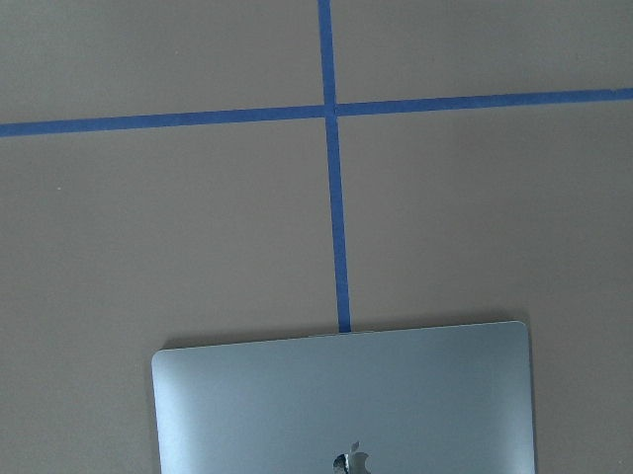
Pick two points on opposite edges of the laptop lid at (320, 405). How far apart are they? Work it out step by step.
Real size ≈ 30.6 cm
Opposite edges: (156, 413), (531, 397)
Size in the image = √((531 - 156)² + (413 - 397)²) = 375 px
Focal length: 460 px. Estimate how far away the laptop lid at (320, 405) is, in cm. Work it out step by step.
Depth = focal length · real size / size in the image = 460 · 30.6 / 375 = 37.5 cm
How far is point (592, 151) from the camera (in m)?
0.381
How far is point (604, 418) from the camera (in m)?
0.390
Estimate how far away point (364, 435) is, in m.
0.374
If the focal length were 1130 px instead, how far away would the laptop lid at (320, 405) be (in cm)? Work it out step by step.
Depth = focal length · real size / size in the image = 1130 · 30.6 / 375 = 92.2 cm
